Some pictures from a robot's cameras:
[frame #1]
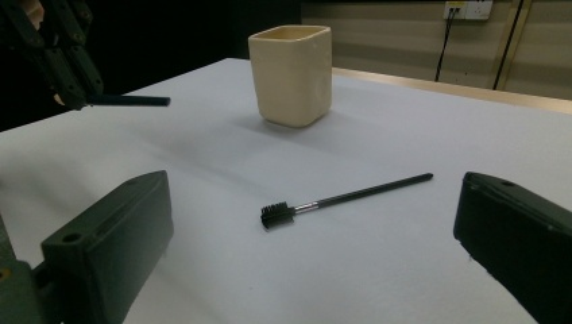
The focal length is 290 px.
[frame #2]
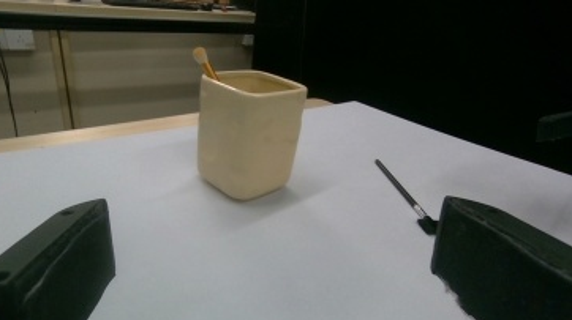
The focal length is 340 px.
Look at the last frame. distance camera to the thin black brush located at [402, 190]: 39.7cm
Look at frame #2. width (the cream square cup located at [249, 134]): 9.9cm
